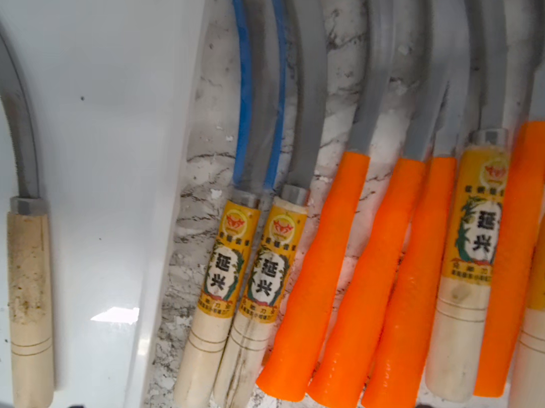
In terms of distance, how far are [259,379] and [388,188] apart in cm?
13.1

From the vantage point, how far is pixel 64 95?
192mm

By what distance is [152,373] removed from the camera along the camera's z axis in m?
0.220

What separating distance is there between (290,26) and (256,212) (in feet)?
0.303

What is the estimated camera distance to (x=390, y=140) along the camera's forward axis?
20.0 cm

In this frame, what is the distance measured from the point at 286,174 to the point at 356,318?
3.45 inches

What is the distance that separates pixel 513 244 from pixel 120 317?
0.772 ft

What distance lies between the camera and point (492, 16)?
18.7 centimetres

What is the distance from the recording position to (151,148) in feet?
0.649

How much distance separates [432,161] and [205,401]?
0.185 m

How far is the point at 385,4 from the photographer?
0.611 ft

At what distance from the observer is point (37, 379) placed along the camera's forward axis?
0.196 metres

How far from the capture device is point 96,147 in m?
0.197

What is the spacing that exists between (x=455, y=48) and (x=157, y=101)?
0.159 meters

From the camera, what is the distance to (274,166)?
0.620 feet

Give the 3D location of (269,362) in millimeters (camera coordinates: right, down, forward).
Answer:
(-2, 91, 202)

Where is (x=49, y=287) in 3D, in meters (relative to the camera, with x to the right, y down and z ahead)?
(-0.141, 0.049, 0.198)

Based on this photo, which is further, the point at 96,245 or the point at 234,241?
the point at 96,245

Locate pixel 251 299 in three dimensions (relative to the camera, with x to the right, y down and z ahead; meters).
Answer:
(-0.012, 0.051, 0.189)

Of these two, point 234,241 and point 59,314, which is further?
point 59,314
